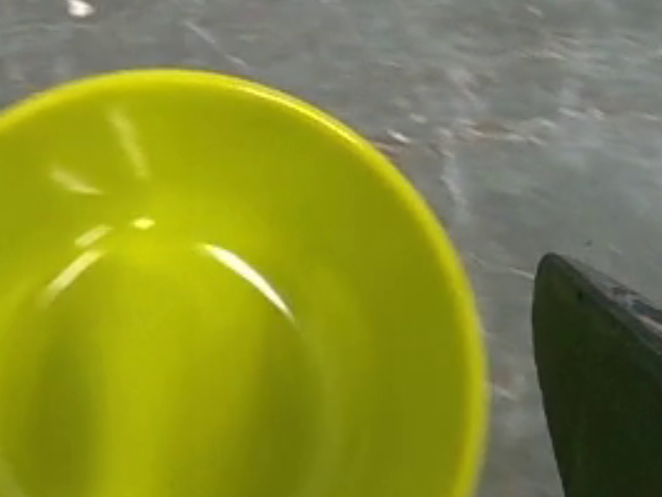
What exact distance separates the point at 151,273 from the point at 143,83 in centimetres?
4.8

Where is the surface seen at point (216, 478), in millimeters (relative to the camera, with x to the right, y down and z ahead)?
(-24, 47, 226)

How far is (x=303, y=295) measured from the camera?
0.766ft

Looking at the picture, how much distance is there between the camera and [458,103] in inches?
10.48

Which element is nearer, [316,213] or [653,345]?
[653,345]

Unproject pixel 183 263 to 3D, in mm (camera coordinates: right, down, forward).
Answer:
(-32, 3, 235)

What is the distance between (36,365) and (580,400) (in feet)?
0.420

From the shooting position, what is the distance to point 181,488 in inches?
8.82

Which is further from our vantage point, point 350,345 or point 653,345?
point 350,345

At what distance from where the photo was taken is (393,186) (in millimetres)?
203

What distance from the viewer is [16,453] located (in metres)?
0.219

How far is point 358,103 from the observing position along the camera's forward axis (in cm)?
26.3

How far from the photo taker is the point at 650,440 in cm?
11.4

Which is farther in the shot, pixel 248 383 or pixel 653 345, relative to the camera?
pixel 248 383

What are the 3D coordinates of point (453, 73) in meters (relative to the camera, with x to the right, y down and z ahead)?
(0.030, -0.043, 0.268)

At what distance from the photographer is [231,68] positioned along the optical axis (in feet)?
0.855

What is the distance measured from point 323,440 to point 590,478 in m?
0.101

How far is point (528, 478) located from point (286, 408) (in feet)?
0.183

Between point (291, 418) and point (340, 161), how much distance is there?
58mm

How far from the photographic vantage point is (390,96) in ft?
0.867

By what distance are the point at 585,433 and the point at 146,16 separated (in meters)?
0.168
